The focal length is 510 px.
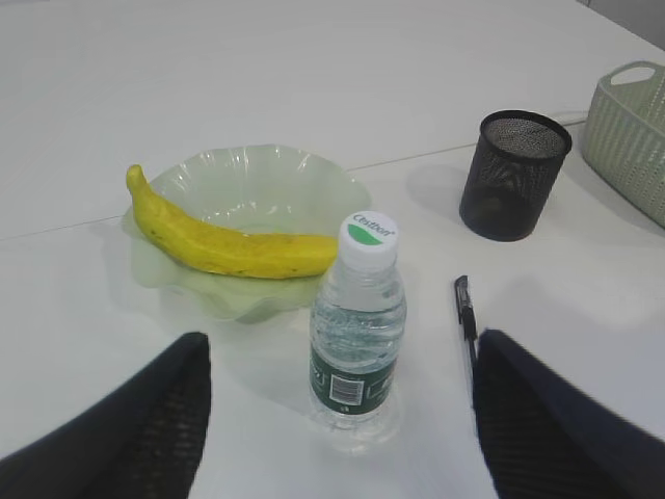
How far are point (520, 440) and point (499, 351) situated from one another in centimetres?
1.7

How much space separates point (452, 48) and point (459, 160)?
1.059 feet

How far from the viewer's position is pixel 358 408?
345mm

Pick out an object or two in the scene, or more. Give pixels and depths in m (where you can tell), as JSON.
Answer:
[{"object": "black mesh pen holder", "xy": [514, 175]}, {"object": "banana", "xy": [223, 247], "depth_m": 0.455}, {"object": "water bottle", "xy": [356, 333]}, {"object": "pale green plate", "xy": [261, 173], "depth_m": 0.532}, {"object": "grey-green basket", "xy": [635, 130], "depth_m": 0.540}]

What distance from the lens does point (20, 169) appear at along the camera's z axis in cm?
57.5

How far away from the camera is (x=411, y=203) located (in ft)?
1.855

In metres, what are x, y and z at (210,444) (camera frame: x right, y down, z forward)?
(-0.087, 0.149, 0.362)

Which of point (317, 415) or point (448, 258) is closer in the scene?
point (317, 415)

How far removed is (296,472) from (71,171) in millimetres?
423

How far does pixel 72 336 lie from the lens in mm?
422

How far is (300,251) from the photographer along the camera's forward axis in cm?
45.0

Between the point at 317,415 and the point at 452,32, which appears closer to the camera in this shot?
the point at 317,415

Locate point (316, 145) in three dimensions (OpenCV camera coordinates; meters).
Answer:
(-0.022, -0.110, 0.638)

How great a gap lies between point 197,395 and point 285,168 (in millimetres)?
434

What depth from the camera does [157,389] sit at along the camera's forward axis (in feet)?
0.297

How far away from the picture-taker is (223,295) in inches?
17.99

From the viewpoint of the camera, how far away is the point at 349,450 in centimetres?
36.3

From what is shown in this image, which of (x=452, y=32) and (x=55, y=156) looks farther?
(x=452, y=32)
